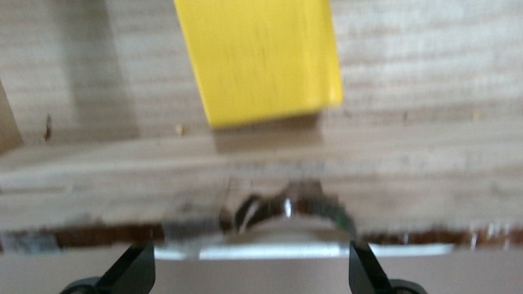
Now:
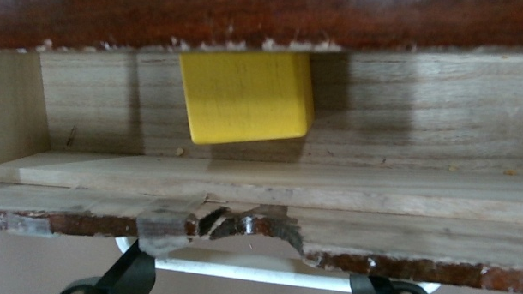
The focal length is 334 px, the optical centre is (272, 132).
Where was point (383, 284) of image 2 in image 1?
on the gripper
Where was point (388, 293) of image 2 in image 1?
on the gripper
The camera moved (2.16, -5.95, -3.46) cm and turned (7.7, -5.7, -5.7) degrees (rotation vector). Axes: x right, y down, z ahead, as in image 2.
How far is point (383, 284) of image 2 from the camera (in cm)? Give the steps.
Match in image 1: it moves with the camera, so can't triangulate
Depth by eye ≈ 11.5 cm
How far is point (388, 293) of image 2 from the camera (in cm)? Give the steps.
Match in image 1: it moves with the camera, so can't triangulate
Depth by eye ≈ 11.0 cm
